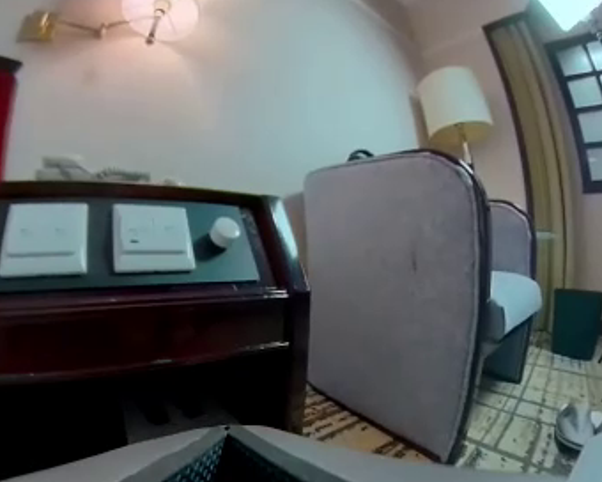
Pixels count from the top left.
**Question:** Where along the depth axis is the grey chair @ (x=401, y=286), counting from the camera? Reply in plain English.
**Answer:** Somewhere near 60 cm.

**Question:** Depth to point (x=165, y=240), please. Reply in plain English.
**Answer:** Its depth is about 27 cm.

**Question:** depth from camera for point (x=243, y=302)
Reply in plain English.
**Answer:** About 30 cm.

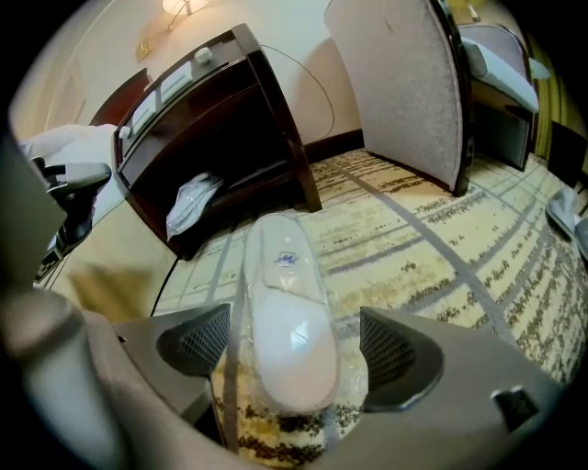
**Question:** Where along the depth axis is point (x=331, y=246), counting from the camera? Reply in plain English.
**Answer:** Somewhere near 25 cm.

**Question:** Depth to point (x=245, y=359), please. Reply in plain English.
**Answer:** Its depth is about 15 cm.

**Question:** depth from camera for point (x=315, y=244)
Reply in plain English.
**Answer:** About 27 cm.

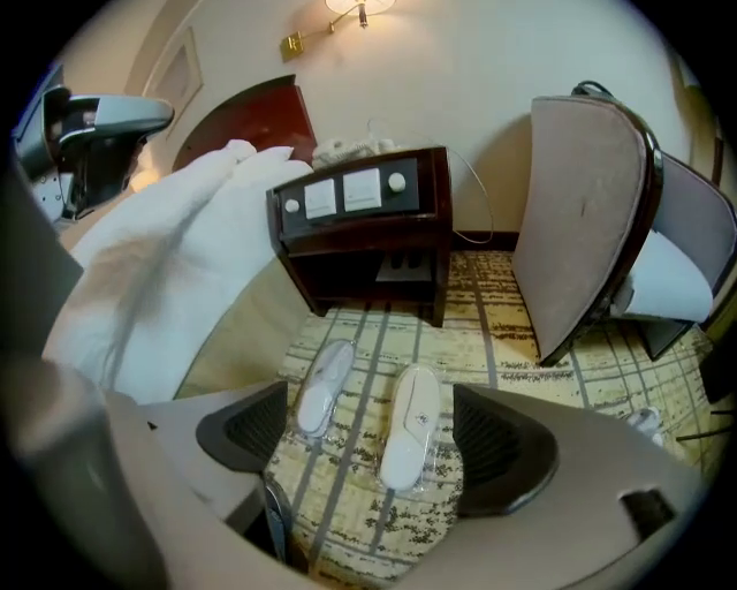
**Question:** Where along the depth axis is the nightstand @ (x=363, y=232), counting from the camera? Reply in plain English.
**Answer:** Somewhere near 41 cm.

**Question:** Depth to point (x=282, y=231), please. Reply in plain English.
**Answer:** Its depth is about 48 cm.

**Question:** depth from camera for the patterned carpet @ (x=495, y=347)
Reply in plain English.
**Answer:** About 46 cm.

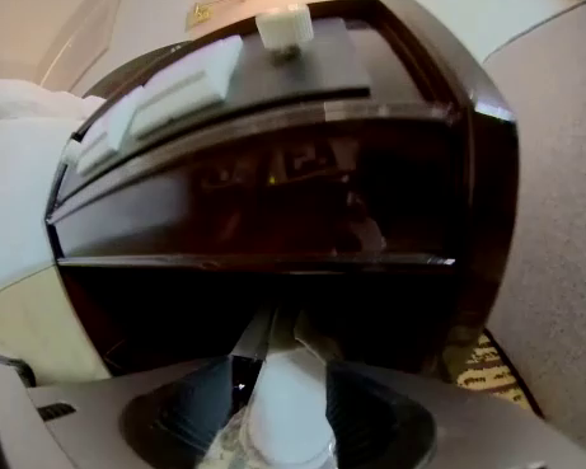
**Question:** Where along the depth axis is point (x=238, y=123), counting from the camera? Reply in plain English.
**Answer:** Somewhere near 9 cm.

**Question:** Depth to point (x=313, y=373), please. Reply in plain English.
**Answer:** Its depth is about 16 cm.

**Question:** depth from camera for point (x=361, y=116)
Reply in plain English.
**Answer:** About 8 cm.

